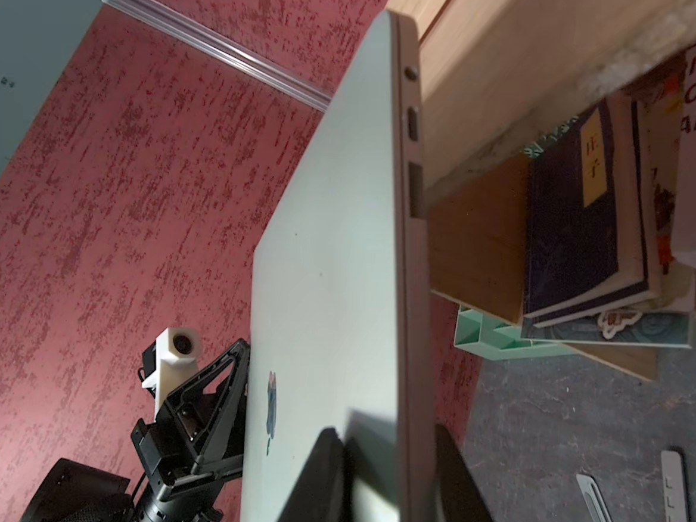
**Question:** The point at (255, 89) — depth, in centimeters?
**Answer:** approximately 84.1 centimeters

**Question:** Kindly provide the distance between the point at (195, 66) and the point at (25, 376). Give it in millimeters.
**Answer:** approximately 604 millimeters

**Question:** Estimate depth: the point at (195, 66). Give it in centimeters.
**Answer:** approximately 82.2 centimeters

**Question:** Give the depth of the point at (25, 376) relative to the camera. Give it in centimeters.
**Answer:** approximately 74.1 centimeters

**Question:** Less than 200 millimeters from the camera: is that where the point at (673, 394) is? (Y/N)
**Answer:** N

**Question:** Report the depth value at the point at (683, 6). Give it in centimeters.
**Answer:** approximately 9.0 centimeters

